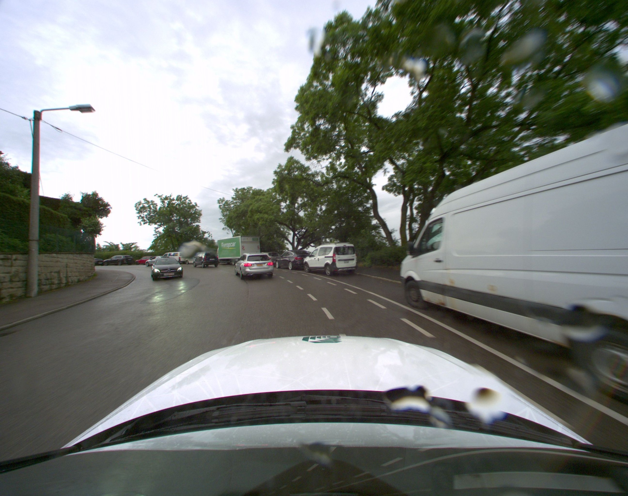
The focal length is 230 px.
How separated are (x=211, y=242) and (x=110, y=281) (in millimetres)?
26641

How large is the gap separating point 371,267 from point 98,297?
14.2 meters

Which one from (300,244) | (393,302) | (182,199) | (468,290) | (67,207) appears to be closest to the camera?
(468,290)

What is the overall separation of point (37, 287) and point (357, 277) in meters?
13.8

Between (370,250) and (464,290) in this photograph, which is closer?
(464,290)

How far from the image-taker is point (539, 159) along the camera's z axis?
294 cm

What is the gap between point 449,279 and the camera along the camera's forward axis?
4.43 metres

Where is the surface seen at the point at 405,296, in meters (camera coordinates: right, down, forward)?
(2.24, 1.26, 6.03)

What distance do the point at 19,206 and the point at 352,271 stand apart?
15.7m

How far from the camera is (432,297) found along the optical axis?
198 inches

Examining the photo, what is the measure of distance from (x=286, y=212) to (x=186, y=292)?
63.7 ft

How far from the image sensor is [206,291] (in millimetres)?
9921

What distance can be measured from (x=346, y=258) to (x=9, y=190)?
18.1 metres

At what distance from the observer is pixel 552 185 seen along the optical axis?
2739 millimetres

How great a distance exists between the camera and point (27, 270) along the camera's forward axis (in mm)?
9772

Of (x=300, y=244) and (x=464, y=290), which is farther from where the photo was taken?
(x=300, y=244)

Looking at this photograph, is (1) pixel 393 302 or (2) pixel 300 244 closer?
(1) pixel 393 302

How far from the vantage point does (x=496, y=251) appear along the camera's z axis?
3.43 meters

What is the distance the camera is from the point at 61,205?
18.3m

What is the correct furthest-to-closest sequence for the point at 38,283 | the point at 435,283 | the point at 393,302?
the point at 38,283
the point at 393,302
the point at 435,283

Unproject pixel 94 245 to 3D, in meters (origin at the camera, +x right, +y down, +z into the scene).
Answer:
(-15.88, -0.07, 16.65)

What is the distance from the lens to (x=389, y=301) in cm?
685

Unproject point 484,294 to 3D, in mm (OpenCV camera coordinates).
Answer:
(2567, 730, 3628)
